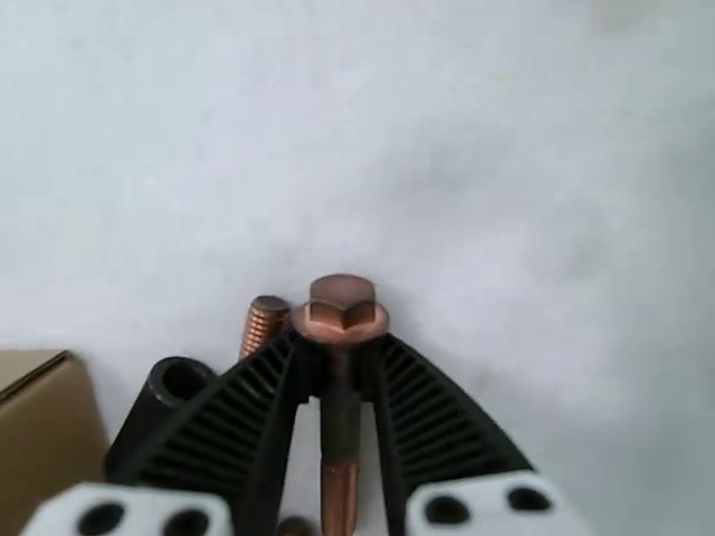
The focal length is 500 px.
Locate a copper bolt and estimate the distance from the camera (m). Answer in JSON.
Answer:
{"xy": [341, 317], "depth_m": 0.107}

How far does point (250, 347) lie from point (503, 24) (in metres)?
0.088

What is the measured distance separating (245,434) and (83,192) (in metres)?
0.072

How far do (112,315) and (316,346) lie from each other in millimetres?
58

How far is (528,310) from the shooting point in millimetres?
113

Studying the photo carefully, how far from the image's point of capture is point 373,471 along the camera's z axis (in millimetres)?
133

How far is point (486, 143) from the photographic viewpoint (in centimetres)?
10.3

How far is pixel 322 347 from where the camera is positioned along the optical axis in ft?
0.368

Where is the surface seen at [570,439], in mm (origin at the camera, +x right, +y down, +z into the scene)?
(51, 42, 122)

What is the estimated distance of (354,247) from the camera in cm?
11.5

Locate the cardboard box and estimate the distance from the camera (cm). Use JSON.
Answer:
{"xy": [34, 430], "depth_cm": 12.0}

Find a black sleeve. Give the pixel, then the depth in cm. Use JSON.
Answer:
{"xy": [168, 391], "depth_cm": 12.2}

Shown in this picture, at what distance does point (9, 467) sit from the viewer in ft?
0.370

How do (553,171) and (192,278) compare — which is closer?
(553,171)

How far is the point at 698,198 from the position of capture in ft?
0.328

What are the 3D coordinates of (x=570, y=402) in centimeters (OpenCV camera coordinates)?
(5.0, 3.2, 11.9)

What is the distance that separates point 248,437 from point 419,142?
67 mm

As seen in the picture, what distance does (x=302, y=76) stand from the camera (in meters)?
0.105

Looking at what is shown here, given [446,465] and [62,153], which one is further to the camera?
[62,153]
